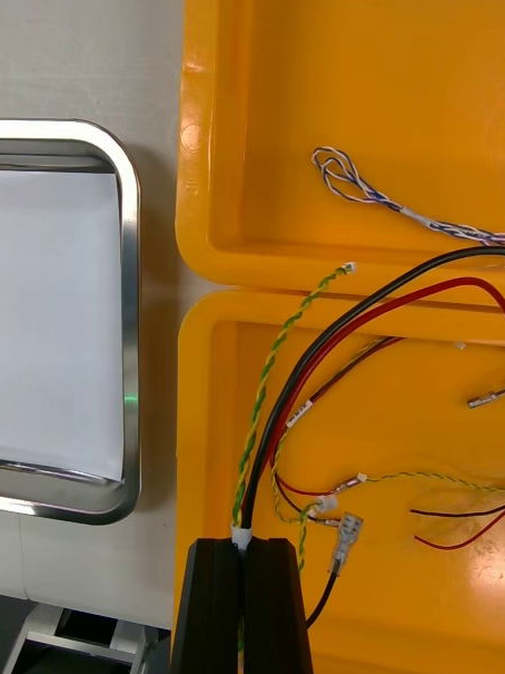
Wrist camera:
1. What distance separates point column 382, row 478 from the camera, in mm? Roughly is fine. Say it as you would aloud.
two hundred eighty-nine millimetres
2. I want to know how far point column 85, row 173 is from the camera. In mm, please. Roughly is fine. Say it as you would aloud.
two hundred seventy-one millimetres
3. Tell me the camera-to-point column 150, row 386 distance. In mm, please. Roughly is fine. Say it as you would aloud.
three hundred four millimetres
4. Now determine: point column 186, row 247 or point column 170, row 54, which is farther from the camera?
point column 170, row 54
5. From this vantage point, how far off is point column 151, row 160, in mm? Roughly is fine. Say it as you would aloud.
two hundred sixty-eight millimetres
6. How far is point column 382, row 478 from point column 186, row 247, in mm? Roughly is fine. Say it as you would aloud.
one hundred ninety-six millimetres
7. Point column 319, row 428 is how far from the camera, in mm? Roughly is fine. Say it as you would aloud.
two hundred ninety millimetres
